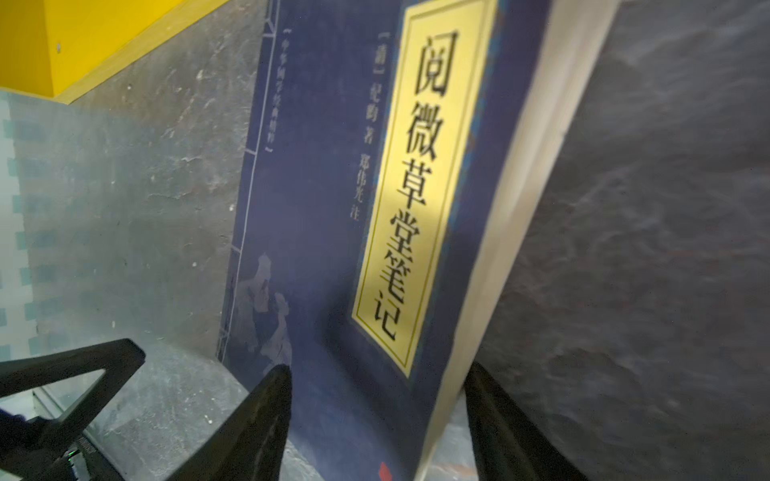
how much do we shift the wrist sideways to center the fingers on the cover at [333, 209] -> 1.7cm to the left or so.
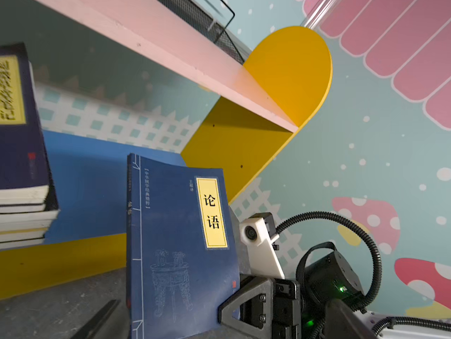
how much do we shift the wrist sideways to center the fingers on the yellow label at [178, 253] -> 4.7cm to the left or so.
